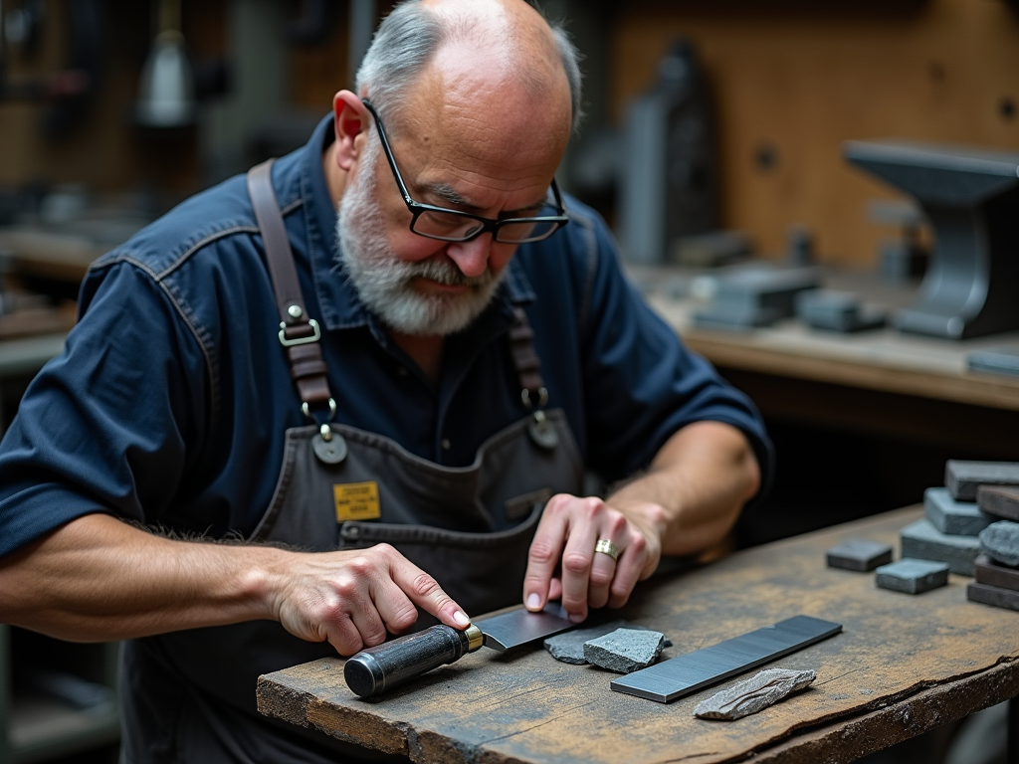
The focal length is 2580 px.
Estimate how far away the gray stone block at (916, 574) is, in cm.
206.9
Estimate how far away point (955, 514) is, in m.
2.111
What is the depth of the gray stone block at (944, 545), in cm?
211.1
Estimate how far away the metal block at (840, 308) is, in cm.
270.3
